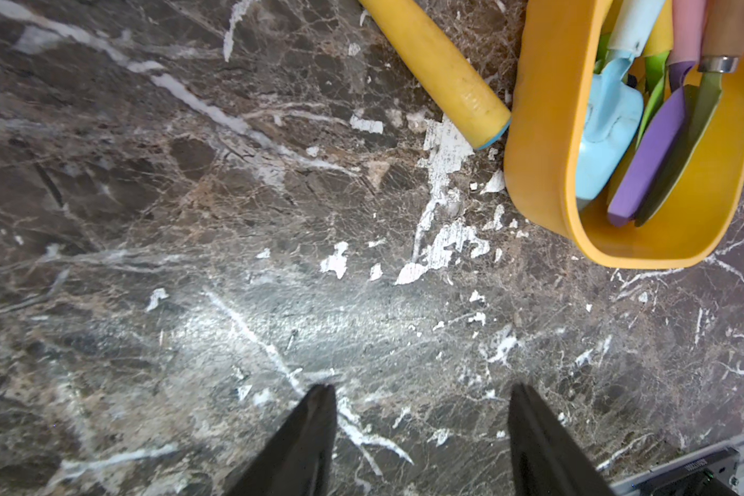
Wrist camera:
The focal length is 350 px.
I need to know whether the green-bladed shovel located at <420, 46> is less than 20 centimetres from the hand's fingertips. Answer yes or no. Yes.
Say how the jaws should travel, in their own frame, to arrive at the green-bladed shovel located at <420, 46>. Left: 0.1 centimetres; up: 7.4 centimetres; forward: 11.6 centimetres.
